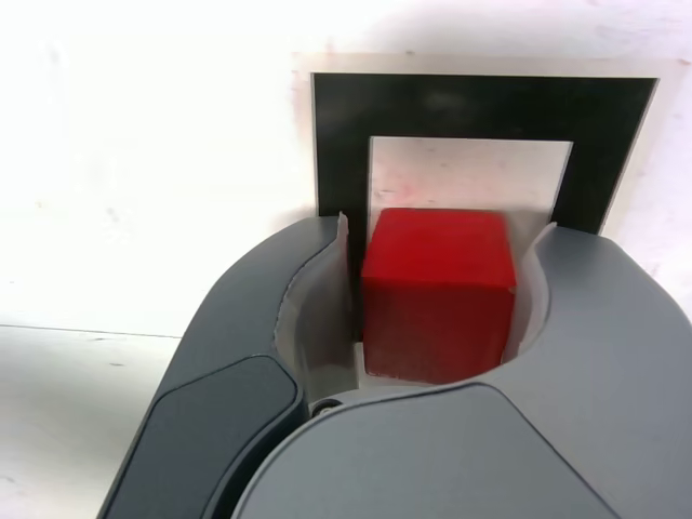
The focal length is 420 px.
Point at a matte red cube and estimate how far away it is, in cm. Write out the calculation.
Pixel: (438, 269)
Edge pixels: (364, 294), (514, 298)
Span in pixels = sqrt((514 - 364)^2 + (298 - 294)^2) = 150 px
True span ≈ 3.8 cm
Distance = focal length * true span / span in pixels = 420 * 3.8 / 150 = 10.6 cm
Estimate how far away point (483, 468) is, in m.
0.05
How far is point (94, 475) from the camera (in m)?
0.26
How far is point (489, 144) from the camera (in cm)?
13.0
